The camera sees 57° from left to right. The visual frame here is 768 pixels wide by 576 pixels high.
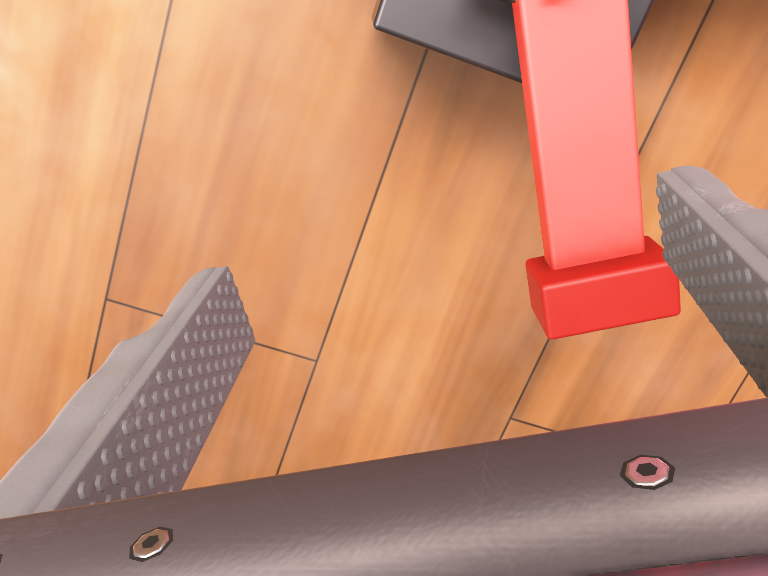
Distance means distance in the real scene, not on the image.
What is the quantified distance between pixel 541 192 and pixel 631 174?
0.031 meters

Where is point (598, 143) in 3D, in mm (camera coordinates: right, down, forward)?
(72, -49, 238)

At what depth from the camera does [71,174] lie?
358mm

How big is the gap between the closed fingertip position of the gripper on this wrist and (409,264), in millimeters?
196

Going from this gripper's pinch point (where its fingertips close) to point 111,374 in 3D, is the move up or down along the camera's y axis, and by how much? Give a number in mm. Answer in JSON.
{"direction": "down", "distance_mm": 24}

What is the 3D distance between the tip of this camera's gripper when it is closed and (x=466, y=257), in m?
0.198

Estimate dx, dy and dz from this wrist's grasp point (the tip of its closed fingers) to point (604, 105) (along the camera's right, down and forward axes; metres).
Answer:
(0.058, -0.054, 0.048)

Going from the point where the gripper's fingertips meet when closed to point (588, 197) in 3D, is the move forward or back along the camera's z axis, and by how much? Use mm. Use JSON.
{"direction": "forward", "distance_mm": 60}

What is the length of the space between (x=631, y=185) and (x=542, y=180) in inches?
1.21

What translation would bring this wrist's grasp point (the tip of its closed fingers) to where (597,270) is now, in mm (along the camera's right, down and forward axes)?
(60, 0, 62)

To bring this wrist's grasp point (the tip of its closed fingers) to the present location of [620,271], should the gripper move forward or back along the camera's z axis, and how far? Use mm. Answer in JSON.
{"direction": "forward", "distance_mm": 59}

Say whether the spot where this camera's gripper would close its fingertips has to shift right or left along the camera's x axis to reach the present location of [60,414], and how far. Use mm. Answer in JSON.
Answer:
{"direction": "left", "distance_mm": 75}

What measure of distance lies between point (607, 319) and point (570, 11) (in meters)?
0.104

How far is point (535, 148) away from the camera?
0.791 feet

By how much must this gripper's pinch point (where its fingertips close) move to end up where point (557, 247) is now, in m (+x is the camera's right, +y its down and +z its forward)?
(0.047, -0.008, 0.067)

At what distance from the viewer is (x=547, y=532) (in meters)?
0.062

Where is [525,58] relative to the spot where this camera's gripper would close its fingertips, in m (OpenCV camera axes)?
(0.031, -0.068, 0.043)

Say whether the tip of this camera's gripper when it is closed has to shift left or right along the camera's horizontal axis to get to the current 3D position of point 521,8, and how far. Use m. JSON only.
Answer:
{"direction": "right", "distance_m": 0.028}

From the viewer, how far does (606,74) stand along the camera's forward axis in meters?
0.229

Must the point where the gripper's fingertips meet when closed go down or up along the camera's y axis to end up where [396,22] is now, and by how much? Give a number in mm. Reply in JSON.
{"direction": "up", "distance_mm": 86}
